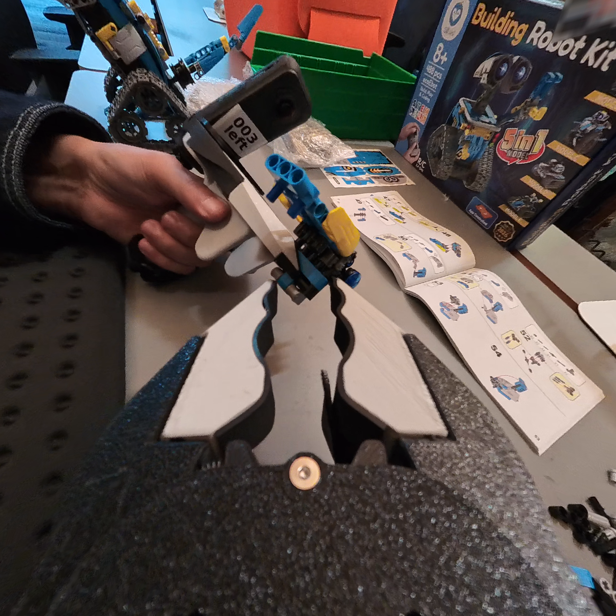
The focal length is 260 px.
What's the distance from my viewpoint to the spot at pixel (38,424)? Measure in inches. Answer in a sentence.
The image puts the spot at pixel (38,424) at a depth of 5.7 in.
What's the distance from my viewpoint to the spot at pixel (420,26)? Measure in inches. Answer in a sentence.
The image puts the spot at pixel (420,26) at a depth of 35.0 in.
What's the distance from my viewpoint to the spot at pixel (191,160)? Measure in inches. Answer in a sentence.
The image puts the spot at pixel (191,160) at a depth of 9.0 in.
